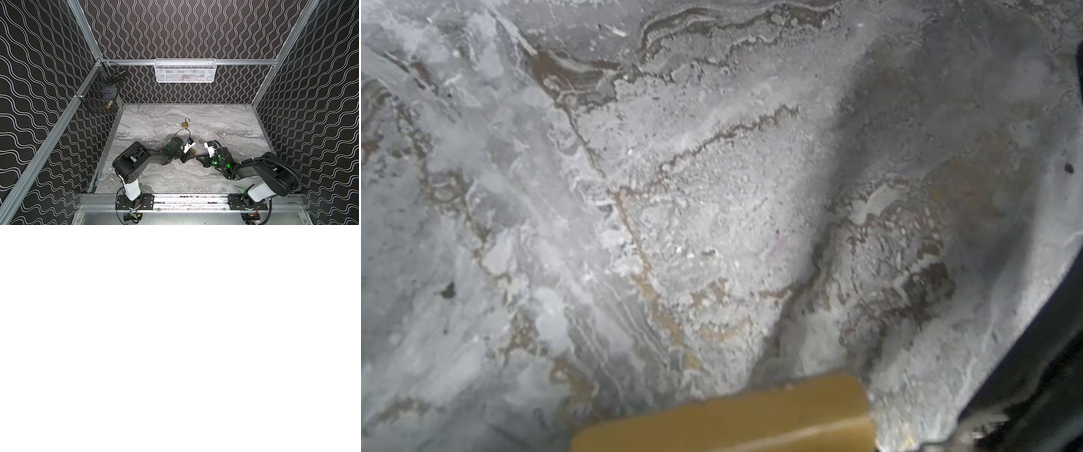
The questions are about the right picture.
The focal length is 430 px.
**So how far away from us is point <441, 183> in this picture? Round it.**
5 in

**How far is point <1054, 359> from me, looking through this camera? Round it.**
3 in

**I want to know how far point <1053, 322> is from the camera. Round it.**
3 in

